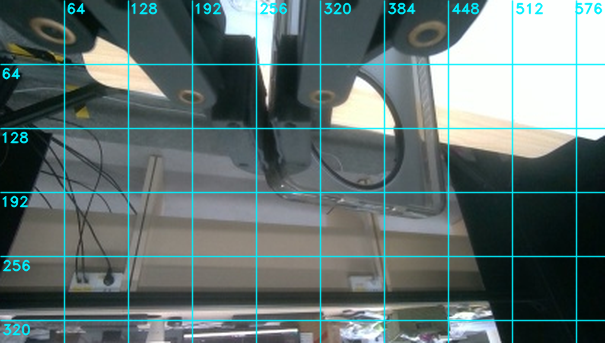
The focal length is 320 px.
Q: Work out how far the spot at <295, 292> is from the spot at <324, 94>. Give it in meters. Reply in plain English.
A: 1.46 m
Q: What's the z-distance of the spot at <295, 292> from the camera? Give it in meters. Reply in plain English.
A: Its depth is about 1.42 m.
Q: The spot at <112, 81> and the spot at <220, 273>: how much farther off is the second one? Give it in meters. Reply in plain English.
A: Something like 1.07 m.
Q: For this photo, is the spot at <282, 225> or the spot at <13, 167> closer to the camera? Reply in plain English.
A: the spot at <13, 167>
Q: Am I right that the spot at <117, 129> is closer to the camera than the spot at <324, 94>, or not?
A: No
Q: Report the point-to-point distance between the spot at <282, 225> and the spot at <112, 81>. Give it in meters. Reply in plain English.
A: Roughly 1.38 m.
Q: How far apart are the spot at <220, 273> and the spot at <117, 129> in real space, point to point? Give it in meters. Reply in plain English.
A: Roughly 0.82 m in a straight line.
